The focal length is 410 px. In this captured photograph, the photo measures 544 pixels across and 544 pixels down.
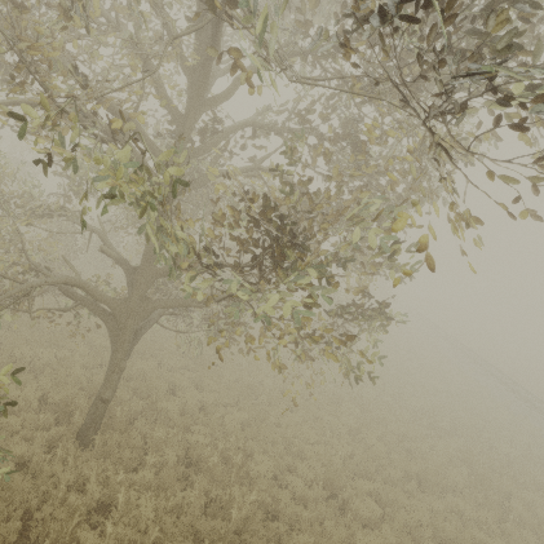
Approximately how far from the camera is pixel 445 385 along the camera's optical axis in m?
24.8

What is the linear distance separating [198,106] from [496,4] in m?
5.31

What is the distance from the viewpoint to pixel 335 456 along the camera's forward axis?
39.9ft

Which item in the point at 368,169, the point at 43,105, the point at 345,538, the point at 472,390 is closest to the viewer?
the point at 43,105

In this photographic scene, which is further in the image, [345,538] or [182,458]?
[182,458]

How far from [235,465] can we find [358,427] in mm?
6061

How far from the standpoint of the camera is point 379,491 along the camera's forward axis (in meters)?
11.9

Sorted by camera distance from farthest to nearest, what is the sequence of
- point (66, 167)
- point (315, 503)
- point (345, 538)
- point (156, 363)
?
point (156, 363)
point (315, 503)
point (345, 538)
point (66, 167)

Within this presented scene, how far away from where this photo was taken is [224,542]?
767cm

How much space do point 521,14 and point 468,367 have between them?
30.9 metres

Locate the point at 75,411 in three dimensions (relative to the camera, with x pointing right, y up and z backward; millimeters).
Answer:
(-4562, -3183, -9413)

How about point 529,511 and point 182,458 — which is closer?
point 182,458

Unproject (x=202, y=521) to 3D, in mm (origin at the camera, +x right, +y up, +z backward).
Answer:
(-1345, -4588, -7954)

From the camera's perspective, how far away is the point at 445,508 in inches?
477

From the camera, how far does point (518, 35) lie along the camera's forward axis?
11.5ft

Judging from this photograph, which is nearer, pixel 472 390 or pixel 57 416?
pixel 57 416

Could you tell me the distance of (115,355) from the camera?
8773 mm

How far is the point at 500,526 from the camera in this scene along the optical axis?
12.3 metres

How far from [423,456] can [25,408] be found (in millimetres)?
12382

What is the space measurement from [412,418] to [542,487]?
4.48 meters

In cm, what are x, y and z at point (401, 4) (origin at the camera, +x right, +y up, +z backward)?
(80, 168, -255)
